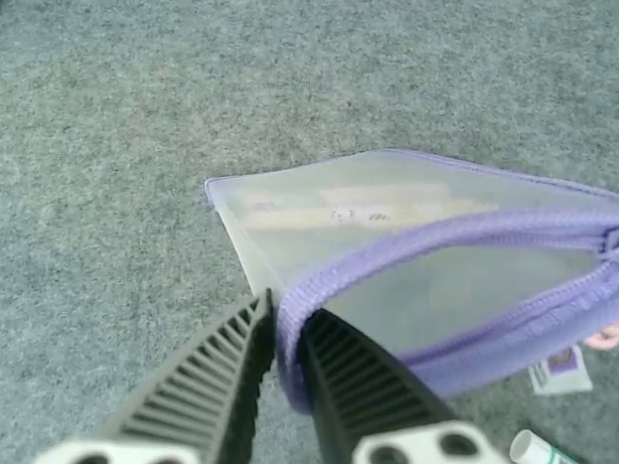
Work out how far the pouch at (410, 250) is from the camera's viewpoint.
The pouch at (410, 250) sits 119 mm from the camera.
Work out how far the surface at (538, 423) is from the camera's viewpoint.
The surface at (538, 423) sits 272 mm from the camera.
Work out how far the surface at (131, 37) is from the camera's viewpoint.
The surface at (131, 37) sits 342 mm from the camera.
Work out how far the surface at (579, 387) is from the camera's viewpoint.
The surface at (579, 387) sits 277 mm from the camera.
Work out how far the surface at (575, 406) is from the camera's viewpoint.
The surface at (575, 406) sits 275 mm from the camera.
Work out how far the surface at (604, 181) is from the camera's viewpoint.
The surface at (604, 181) sits 318 mm from the camera.
